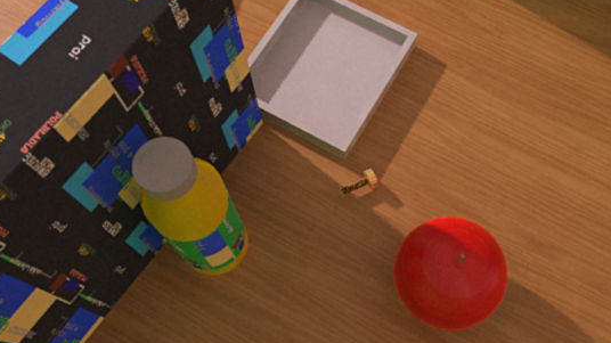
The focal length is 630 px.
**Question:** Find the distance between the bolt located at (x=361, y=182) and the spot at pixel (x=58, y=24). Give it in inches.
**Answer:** around 9.2 inches

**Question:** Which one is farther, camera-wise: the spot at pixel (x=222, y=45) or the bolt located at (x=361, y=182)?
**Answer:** the bolt located at (x=361, y=182)

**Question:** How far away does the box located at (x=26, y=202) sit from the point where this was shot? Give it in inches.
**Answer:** around 11.5 inches

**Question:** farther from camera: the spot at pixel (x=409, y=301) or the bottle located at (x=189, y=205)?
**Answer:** the spot at pixel (x=409, y=301)

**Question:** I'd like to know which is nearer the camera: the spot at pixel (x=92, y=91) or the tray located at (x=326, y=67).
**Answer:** the spot at pixel (x=92, y=91)

